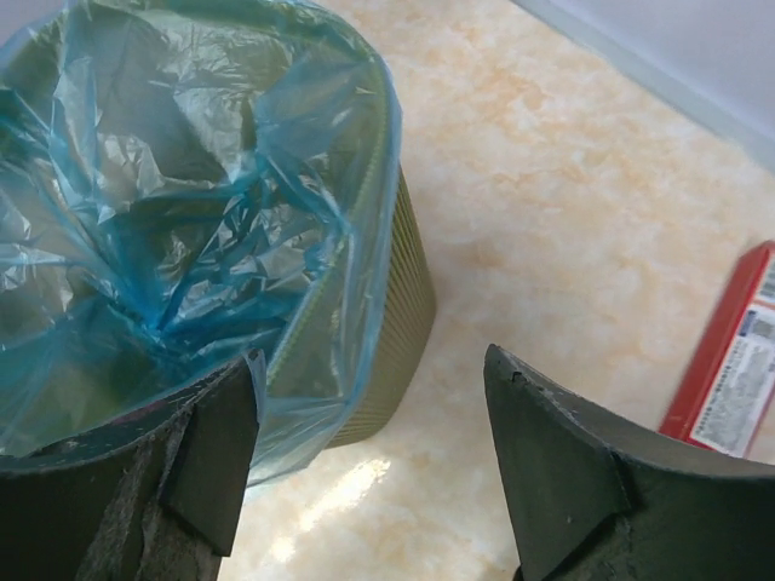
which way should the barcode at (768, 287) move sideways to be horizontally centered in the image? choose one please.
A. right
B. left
B. left
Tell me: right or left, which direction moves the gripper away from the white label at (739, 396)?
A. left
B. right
A. left
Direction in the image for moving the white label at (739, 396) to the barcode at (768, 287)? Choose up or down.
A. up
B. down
A. up
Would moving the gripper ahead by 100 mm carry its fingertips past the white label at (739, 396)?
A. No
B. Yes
B. Yes
